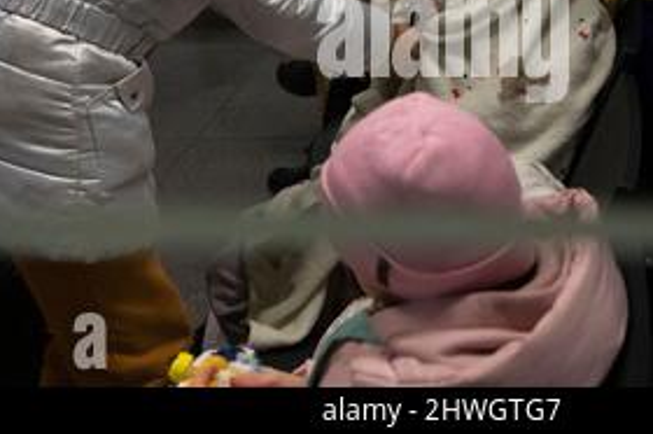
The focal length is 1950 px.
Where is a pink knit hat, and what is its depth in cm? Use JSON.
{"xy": [425, 183], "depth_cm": 201.4}
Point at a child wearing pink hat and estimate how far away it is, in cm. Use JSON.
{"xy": [458, 281], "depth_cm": 204.3}
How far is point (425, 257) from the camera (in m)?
2.037
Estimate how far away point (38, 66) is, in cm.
261.5
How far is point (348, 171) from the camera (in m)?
2.078
